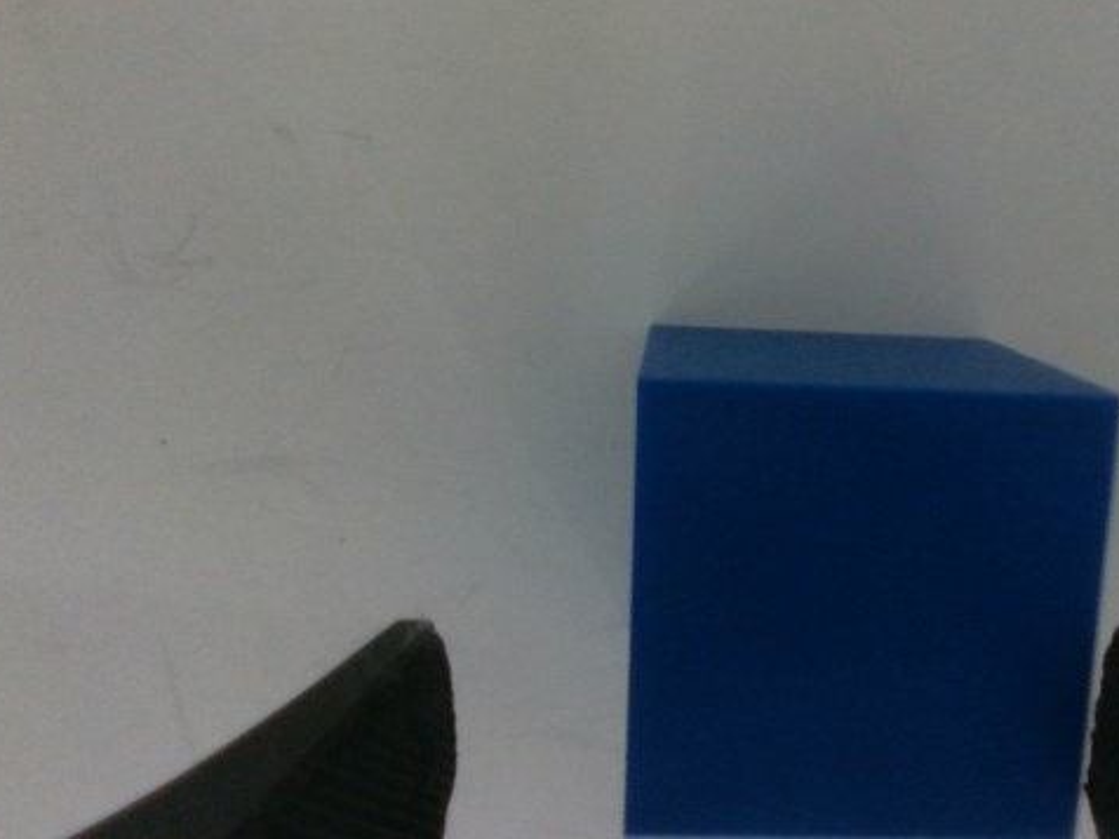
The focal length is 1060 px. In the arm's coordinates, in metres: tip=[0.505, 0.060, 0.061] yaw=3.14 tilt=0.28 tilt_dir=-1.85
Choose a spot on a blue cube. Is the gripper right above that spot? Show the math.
Blue cube: pixel (873, 579)
Where the gripper would land: (769, 708)
Offset right in the picture ≈ 0.010 m
Offset up in the picture ≈ 0.015 m
Picture right, in the arm's axes = (cos(yaw), sin(yaw)) = (cos(3.14), sin(3.14)) = (-1.000, 0.002)
Picture up, in the arm's axes = (-sin(yaw), cos(yaw)) = (-0.002, -1.000)
Move = offset right * picture right + offset up * picture up = 0.010 * (-1.000, 0.002) + 0.015 * (-0.002, -1.000) = (-0.010, -0.015) m
New position = tip + move = (0.505, 0.060) + (-0.010, -0.015) = (0.495, 0.045) m
Length of the move = sqrt((-0.010)^2 + (-0.015)^2) = 0.018 m
Lined up (within 0.02 m)? 0.018 < 0.02, so yes
